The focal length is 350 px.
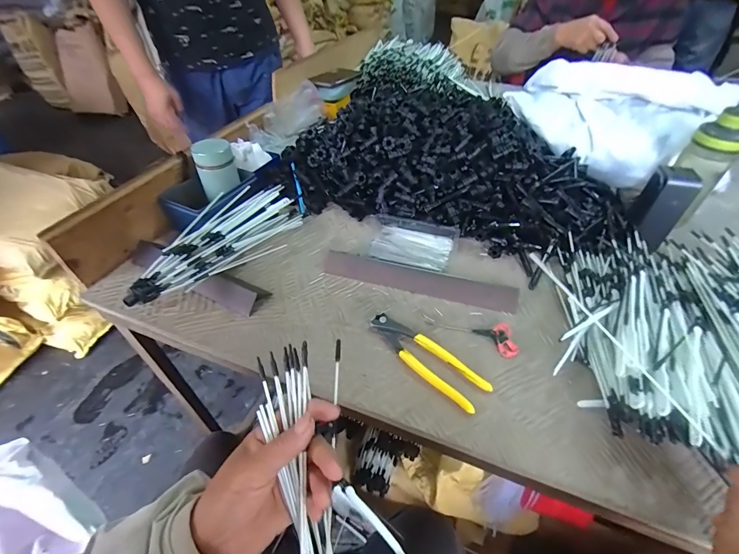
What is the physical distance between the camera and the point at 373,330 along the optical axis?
46.5cm

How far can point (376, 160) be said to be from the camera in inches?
26.16

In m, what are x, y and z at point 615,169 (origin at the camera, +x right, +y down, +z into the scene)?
(0.475, -0.208, 0.684)

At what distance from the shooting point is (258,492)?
0.802 feet

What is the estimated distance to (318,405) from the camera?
274 mm

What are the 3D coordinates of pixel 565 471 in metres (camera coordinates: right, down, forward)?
(0.194, 0.193, 0.350)

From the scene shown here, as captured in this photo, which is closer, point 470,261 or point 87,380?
point 470,261

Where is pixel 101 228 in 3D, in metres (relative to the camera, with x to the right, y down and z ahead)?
(-0.409, -0.074, 0.539)

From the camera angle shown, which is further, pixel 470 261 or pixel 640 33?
pixel 640 33

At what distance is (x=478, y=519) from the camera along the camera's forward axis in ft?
2.831

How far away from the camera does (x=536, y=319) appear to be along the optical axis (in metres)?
0.490

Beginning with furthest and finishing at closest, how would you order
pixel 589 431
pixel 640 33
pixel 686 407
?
pixel 640 33 → pixel 589 431 → pixel 686 407

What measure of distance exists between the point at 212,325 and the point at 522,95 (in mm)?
724

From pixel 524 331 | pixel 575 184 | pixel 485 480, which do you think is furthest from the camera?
pixel 485 480

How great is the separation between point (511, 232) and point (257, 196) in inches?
16.67

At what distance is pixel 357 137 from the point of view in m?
0.705

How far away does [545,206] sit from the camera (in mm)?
612

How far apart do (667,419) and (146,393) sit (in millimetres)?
1495

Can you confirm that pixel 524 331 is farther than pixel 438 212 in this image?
No

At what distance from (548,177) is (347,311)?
443mm

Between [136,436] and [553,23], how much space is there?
1941mm

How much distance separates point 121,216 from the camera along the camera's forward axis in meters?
0.548

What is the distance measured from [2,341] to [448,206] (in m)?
1.654
